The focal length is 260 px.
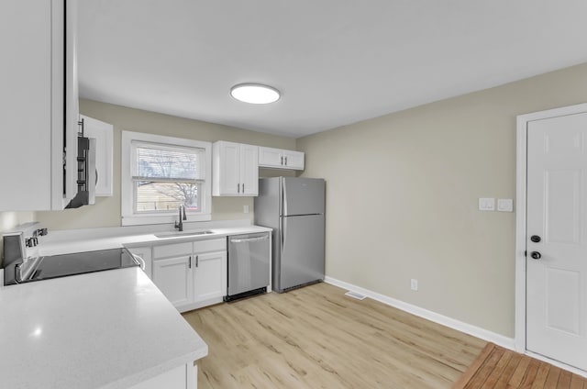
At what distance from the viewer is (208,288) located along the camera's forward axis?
10.3 ft

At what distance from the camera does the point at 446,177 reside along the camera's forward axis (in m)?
2.80

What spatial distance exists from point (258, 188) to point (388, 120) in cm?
207

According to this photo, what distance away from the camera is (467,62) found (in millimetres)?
2047

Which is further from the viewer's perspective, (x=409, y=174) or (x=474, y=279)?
(x=409, y=174)

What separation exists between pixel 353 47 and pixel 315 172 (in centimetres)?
262

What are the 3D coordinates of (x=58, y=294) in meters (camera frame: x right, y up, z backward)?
(-1.19, -0.51, -1.32)

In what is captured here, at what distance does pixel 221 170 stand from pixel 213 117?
704 millimetres

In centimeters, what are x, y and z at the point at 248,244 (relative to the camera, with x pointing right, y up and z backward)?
(-60, -66, -345)

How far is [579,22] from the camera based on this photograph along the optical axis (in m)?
1.57

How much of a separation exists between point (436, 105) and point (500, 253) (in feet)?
5.38

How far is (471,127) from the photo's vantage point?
2.62 metres

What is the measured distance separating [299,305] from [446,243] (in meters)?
1.85

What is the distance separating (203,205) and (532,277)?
12.1ft

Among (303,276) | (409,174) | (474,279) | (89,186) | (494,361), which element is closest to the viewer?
(89,186)

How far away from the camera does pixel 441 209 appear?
112 inches

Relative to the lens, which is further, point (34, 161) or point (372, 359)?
point (372, 359)

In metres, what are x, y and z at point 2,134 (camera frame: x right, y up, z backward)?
(-0.66, 0.14, -0.59)

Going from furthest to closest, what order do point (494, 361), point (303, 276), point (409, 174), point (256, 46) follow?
point (303, 276) > point (409, 174) > point (494, 361) > point (256, 46)

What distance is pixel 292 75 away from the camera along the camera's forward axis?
7.47ft

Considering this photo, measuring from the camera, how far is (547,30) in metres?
1.65

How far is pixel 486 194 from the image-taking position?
252 cm

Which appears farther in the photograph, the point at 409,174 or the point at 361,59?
the point at 409,174
